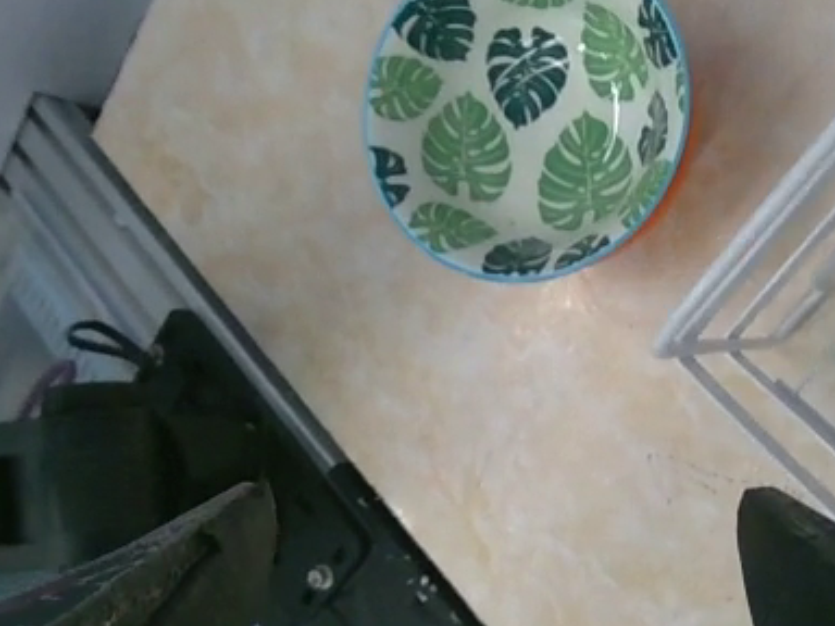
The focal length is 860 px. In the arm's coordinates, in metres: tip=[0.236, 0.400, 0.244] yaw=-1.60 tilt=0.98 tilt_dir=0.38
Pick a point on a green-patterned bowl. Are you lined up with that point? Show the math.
Green-patterned bowl: at (525, 107)
Where the gripper would land if it went straight down: (790, 433)
Gap right in the image ~ -0.096 m
Gap up in the image ~ 0.131 m
Image right, in the arm's axes = (cos(yaw), sin(yaw)) = (cos(-1.60), sin(-1.60)) = (-0.029, -1.000)
Image up, in the arm's axes = (-sin(yaw), cos(yaw)) = (1.000, -0.029)
Move = gap right * image right + gap up * image up = -0.096 * (-0.029, -1.000) + 0.131 * (1.000, -0.029) = (0.134, 0.092) m
New position = tip + move = (0.236, 0.400) + (0.134, 0.092) = (0.370, 0.492) m
Length of the move = sqrt(0.134**2 + 0.092**2) = 0.163 m
Lined up (within 0.02 m)? 0.163 >= 0.02, so no
